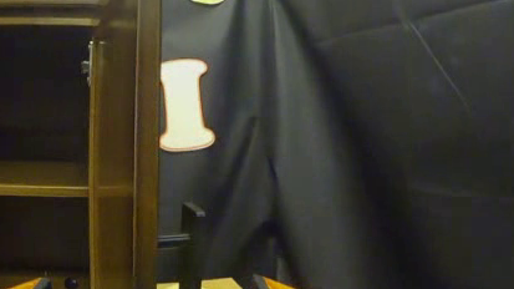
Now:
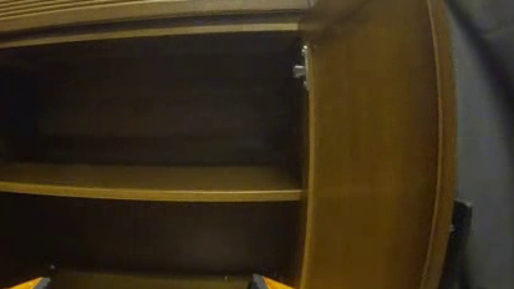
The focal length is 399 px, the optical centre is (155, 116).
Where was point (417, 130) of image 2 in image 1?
moved
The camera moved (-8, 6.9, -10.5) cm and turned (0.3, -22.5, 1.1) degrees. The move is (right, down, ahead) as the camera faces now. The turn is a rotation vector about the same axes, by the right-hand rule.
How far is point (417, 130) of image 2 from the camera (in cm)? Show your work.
Same point in image 1: it moved, so can't triangulate
Depth by eye ≈ 17.4 cm
